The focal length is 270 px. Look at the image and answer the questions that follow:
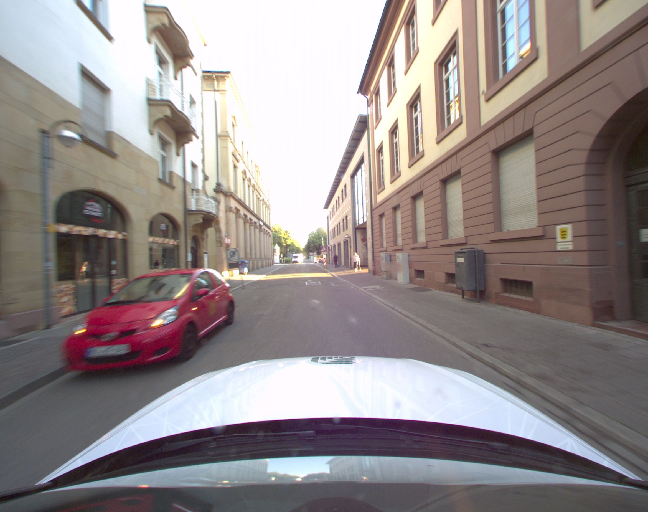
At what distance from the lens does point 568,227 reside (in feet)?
16.6

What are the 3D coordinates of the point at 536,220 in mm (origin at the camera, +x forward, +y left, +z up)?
(5762, -4635, 769)

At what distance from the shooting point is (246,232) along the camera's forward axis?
1218 inches

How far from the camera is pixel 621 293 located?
4.73 meters

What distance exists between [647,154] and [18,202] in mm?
13109

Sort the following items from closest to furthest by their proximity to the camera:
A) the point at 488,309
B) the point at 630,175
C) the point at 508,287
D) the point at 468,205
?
the point at 630,175, the point at 488,309, the point at 508,287, the point at 468,205

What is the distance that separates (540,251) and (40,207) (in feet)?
37.8

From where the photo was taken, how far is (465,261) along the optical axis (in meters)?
7.46

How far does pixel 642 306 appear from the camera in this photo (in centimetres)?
449

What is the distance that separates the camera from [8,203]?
595 cm

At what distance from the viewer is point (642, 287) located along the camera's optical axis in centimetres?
450

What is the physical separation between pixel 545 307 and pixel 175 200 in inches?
587

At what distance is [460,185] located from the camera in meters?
8.50

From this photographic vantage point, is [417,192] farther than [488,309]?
Yes

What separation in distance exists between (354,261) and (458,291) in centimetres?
1569

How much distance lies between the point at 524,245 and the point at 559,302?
1.43 meters

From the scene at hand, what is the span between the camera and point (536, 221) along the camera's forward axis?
574 cm

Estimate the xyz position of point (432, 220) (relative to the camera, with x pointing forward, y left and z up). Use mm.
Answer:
(10422, -4230, 1358)

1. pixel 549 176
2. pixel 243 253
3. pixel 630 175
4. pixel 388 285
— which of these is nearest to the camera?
pixel 630 175

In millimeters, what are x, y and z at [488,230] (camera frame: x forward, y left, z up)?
(7268, -4502, 692)

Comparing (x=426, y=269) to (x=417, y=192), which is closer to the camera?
(x=426, y=269)

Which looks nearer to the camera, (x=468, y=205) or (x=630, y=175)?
(x=630, y=175)

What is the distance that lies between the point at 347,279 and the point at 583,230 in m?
13.4
